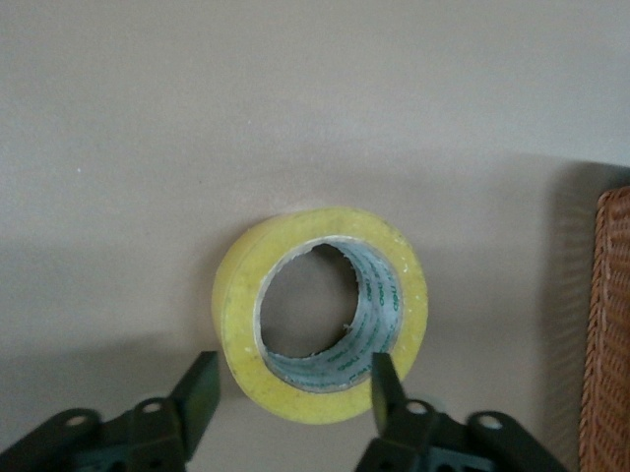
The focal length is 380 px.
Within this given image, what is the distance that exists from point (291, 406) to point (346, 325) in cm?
7.4

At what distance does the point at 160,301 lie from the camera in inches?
7.91

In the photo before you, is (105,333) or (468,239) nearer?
(105,333)

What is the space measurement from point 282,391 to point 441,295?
14.3cm

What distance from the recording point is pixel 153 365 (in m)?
0.201

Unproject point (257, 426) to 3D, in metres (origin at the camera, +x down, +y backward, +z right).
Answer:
(0.110, -0.223, -0.036)

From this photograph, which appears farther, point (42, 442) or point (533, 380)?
point (533, 380)

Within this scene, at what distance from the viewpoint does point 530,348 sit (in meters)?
0.302

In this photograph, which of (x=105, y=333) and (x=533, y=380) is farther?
(x=533, y=380)

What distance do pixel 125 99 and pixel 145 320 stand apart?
0.113 metres

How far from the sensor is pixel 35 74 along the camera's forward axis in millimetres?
177

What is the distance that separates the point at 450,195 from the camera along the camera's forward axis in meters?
0.267

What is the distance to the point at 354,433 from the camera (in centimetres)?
24.7

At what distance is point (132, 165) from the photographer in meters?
0.193

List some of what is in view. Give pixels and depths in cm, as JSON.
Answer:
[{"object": "tape", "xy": [241, 324], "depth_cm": 16.9}]

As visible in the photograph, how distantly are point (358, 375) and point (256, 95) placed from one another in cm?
16.2

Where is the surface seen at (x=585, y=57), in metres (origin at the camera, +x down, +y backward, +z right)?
(-0.152, -0.314, 0.222)

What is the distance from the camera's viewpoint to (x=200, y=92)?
0.204 meters
